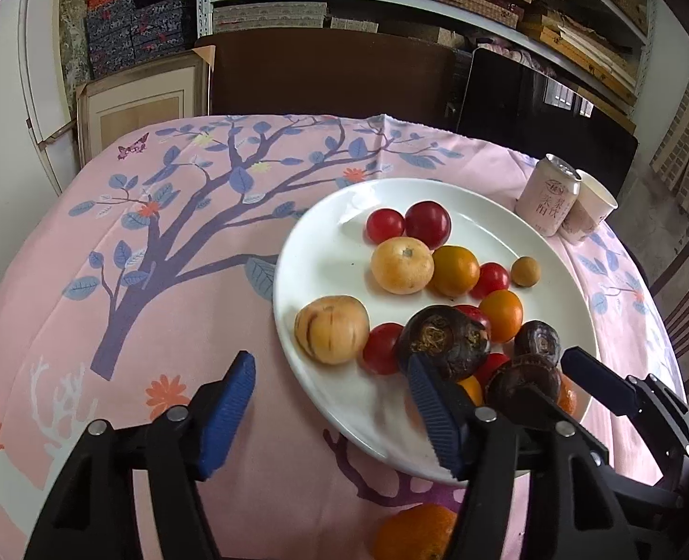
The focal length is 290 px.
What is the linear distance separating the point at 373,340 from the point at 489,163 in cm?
38.8

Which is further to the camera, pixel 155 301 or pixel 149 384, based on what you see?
pixel 155 301

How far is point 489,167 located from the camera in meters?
0.39

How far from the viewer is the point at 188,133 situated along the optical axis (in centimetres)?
35.1

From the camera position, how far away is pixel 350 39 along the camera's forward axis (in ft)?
2.34

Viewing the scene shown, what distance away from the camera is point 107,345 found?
0.16 m

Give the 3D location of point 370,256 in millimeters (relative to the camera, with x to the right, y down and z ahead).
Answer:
(21, -19, 232)

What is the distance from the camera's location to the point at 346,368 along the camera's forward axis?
0.16 metres

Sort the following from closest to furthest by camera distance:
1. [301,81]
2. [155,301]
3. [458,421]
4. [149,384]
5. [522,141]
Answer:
[458,421] → [149,384] → [155,301] → [301,81] → [522,141]

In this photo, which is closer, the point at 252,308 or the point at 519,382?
the point at 519,382

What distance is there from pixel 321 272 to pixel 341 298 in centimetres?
5.5

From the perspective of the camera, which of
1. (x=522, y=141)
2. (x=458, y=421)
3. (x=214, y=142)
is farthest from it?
(x=522, y=141)

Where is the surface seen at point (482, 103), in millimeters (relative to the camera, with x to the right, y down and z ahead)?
(471, -594, 776)

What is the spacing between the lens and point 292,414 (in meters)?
0.15

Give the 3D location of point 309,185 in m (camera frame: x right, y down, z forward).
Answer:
(-0.037, -0.101, 0.298)

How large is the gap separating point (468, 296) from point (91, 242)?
35.6 centimetres

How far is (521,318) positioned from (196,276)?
0.789ft

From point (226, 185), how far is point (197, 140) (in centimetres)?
13.6

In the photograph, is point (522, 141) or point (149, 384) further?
point (522, 141)

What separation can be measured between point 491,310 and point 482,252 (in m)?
0.09

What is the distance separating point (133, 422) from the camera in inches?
5.09

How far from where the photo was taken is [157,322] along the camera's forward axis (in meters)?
0.18

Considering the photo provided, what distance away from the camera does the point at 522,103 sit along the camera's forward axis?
5.783 ft
